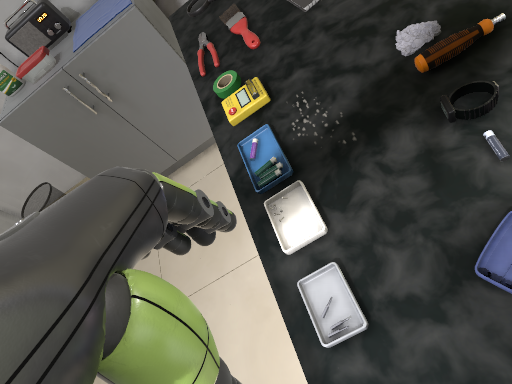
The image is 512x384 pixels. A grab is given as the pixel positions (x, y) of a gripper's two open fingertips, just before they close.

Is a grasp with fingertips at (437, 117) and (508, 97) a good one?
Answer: Yes

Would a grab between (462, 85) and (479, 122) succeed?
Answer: Yes

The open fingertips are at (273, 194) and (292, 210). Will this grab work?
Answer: Yes

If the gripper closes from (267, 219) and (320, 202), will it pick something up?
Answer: Yes

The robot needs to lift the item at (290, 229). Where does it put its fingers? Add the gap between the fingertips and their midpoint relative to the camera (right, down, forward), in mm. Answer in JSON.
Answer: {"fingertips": [[271, 233], [321, 202]], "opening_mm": 90, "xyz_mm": [60, 39, 537]}

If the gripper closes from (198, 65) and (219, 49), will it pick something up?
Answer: Yes

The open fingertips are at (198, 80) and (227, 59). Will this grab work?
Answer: No

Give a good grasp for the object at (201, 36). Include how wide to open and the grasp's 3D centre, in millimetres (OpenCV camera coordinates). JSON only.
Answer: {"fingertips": [[197, 59], [218, 45]], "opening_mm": 67, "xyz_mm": [-123, -355, 908]}

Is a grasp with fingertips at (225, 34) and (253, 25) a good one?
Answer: Yes

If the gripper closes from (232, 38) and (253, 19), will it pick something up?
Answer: Yes

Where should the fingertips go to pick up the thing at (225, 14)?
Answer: [[227, 37], [253, 16]]

